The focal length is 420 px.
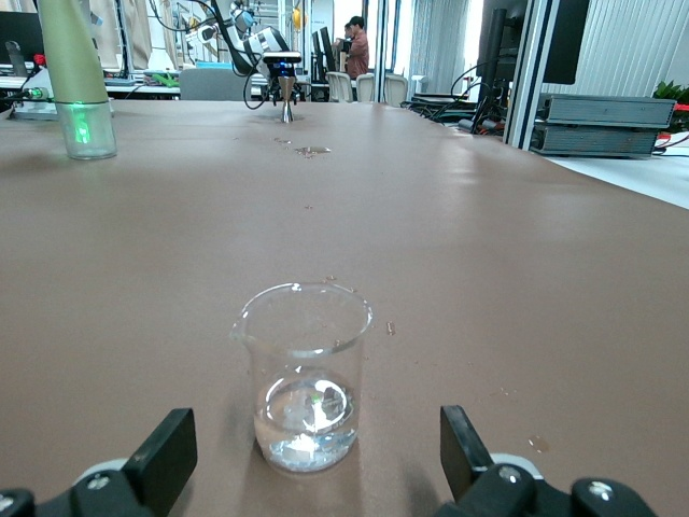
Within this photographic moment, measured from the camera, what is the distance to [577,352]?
0.794 feet

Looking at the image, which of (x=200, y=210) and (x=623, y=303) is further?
(x=200, y=210)

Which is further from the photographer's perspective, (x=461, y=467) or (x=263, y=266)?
(x=263, y=266)

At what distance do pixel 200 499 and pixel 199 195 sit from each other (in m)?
0.400

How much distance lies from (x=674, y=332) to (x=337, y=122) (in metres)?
1.066

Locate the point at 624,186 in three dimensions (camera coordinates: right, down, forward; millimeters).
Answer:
(447, -118, 663)

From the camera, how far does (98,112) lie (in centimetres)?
63.9

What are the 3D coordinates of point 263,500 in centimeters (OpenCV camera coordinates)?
(-3.1, 8.9, 15.3)

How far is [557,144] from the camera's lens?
0.887 metres

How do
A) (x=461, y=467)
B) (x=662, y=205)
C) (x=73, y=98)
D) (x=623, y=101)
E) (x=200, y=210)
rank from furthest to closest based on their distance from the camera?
(x=623, y=101) > (x=73, y=98) > (x=662, y=205) > (x=200, y=210) > (x=461, y=467)

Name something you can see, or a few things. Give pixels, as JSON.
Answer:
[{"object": "glass cup", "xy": [304, 372]}]

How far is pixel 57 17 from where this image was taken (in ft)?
1.873

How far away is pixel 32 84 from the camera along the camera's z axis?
40.13 inches

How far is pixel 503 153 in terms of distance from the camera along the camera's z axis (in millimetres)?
823

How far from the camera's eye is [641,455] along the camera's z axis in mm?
178

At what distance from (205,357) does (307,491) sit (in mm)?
100

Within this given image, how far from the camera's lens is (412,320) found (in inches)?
10.50

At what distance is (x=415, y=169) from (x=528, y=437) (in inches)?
21.11
